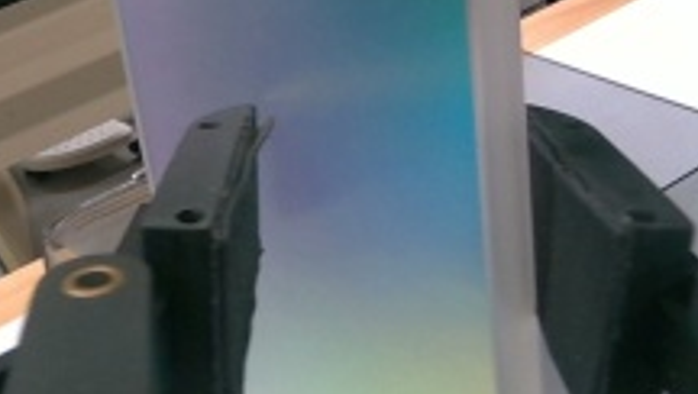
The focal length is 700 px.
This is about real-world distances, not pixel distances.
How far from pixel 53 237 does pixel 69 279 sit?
0.251 meters

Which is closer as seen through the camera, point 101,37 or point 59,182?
point 101,37

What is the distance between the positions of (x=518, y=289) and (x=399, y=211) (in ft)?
0.061

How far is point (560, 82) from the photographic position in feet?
1.003

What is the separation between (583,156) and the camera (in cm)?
8.9

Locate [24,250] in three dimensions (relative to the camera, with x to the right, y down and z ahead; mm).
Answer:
(-750, 123, 1599)

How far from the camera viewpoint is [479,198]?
0.089m

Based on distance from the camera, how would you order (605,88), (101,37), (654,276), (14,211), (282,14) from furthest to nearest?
(14,211) → (101,37) → (605,88) → (282,14) → (654,276)

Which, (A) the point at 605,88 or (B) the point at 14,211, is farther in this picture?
(B) the point at 14,211

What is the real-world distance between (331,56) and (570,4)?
0.599m

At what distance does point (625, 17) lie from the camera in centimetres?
54.6

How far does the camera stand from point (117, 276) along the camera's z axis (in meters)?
0.071

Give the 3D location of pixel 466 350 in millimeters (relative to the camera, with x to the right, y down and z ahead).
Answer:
(16, 21, 99)

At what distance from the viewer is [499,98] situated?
0.282ft

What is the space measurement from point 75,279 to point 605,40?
517 millimetres

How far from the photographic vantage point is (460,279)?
96mm

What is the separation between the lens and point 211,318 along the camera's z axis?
7.8 cm

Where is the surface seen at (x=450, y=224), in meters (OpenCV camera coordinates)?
(0.013, 0.003, 0.094)

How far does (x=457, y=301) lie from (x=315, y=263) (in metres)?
0.035

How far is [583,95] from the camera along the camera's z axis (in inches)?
11.67

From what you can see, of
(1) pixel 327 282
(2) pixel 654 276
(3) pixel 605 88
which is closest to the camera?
(2) pixel 654 276

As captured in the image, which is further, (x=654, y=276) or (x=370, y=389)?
(x=370, y=389)
